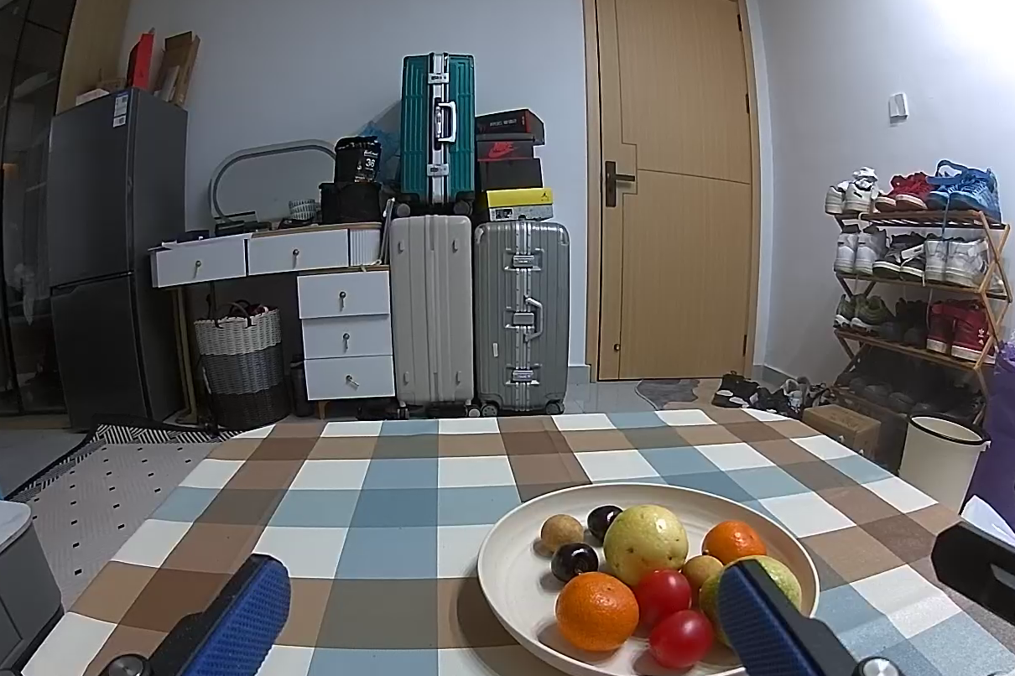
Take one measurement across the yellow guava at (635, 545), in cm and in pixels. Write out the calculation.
True span: about 4.7 cm
Endpoints: (604, 558), (684, 526)
Span in pixels = sqrt((684 - 604)^2 + (558 - 526)^2) = 86 px
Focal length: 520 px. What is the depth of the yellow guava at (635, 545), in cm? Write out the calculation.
Distance from the camera = focal length * true span / span in pixels = 520 * 4.7 / 86 = 28.4 cm
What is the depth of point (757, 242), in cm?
234.1
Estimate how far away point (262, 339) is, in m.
1.799
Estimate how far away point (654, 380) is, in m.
2.503
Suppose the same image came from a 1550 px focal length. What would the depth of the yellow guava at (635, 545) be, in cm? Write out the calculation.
Distance from the camera = focal length * true span / span in pixels = 1550 * 4.7 / 86 = 84.7 cm
